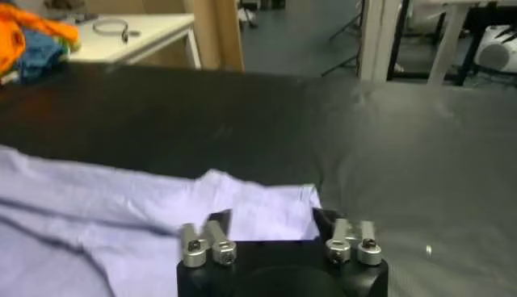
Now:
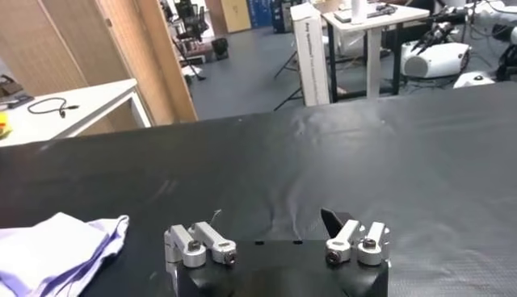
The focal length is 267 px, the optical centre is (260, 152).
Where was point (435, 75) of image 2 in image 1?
[514, 71]
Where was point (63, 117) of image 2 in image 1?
[125, 42]
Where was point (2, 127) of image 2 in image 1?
[72, 42]
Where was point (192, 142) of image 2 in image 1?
[248, 94]
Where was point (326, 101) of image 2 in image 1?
[383, 77]
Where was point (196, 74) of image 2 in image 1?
[248, 20]
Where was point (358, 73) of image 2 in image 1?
[422, 51]
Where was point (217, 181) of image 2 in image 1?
[270, 137]
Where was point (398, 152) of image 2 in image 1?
[460, 150]
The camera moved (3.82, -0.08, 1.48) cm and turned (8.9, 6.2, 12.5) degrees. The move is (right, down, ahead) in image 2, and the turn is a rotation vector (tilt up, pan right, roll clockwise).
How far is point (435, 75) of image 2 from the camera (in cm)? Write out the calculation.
In image 1: (514, 71)
Lens distortion: small
With the camera's turn undone = (514, 71) rotated by (-8.9, -6.2, -12.5) degrees = (439, 76)
Shift in x = 439 - 435 = 4 px, too small to triangulate
Depth ≈ 229.1 cm
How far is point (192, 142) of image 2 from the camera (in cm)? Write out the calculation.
In image 1: (248, 94)
Lens distortion: small
With the camera's turn undone = (248, 94) rotated by (-8.9, -6.2, -12.5) degrees = (212, 143)
Shift in x = 212 - 192 = 20 px
Pixels from centre = 212 - 260 = -48 px
Depth = (focal length × move right - pixels from centre × move ahead) / shift = (267 × 3.82 - (-48) × 1.48) / 20 = (1019.94 - (-71.04)) / 20 = 1090.98 / 20 = 54.5 cm
